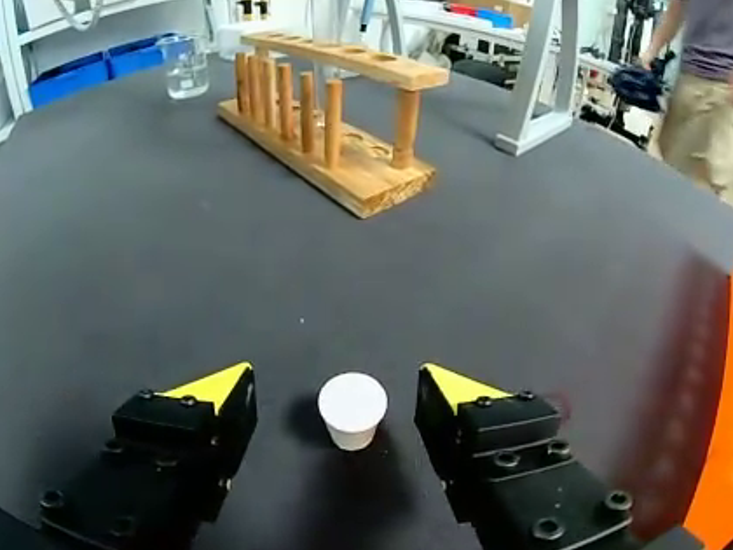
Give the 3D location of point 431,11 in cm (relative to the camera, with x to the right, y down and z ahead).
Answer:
(43.8, -159.6, 181.4)

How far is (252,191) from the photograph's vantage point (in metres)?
0.240

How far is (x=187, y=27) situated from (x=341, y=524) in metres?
2.528

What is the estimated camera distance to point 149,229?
204mm

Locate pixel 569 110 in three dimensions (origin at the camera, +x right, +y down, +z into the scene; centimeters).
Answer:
(25.1, -18.9, 36.3)

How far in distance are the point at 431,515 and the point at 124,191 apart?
287mm

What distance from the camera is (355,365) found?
0.489 feet

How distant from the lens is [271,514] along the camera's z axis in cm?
10.2

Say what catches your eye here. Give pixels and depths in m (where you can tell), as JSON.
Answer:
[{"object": "small white stopper", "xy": [349, 411], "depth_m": 0.107}, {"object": "glass beaker", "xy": [187, 65]}]

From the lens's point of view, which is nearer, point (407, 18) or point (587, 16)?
point (407, 18)

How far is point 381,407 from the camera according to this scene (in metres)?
0.108

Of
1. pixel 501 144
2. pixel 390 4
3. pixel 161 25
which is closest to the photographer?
pixel 501 144

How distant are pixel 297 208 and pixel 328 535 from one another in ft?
0.604

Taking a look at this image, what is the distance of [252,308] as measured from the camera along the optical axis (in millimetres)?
167

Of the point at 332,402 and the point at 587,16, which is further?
the point at 587,16

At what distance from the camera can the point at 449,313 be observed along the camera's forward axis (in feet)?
0.564

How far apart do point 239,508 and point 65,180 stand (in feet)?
1.051

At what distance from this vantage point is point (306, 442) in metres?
0.124
